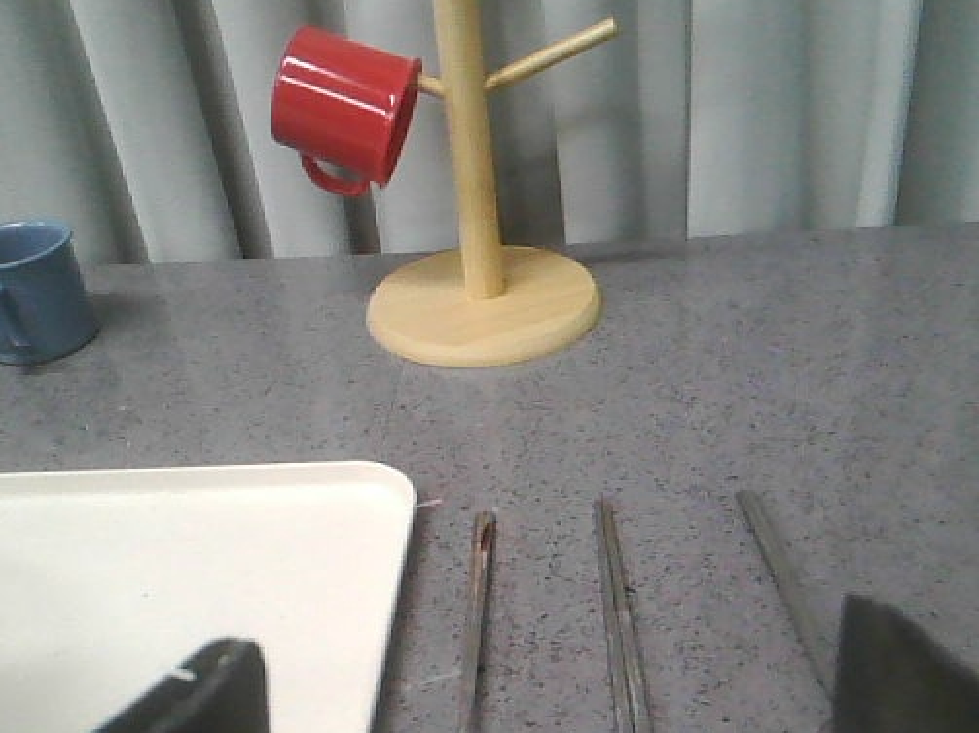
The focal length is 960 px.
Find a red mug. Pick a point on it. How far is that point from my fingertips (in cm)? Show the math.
Where the fingertips would meet: at (563, 701), depth ≈ 11.7 cm
Red mug: at (343, 96), depth ≈ 50.9 cm
Ahead = object depth - fingertip depth = 50.9 - 11.7 = 39.2 cm
Right of the fingertips ≈ -10.6 cm
Down from the fingertips ≈ -21.3 cm
Total distance = √(ahead² + right² + down²) = √(39.2² + (-10.6)² + (-21.3)²) = 45.9 cm
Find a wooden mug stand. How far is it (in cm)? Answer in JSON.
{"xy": [487, 304], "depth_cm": 59.5}
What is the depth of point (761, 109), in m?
0.64
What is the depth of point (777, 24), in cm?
61.1
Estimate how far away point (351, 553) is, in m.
0.43
